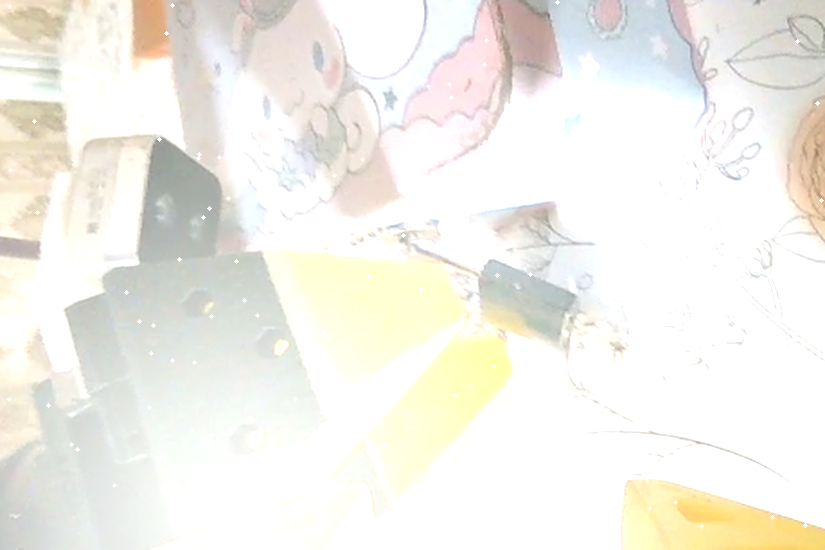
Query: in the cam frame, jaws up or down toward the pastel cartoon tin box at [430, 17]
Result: Up.
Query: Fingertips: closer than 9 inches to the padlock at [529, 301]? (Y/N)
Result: Y.
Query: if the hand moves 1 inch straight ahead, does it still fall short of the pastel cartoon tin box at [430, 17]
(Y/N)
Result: Y.
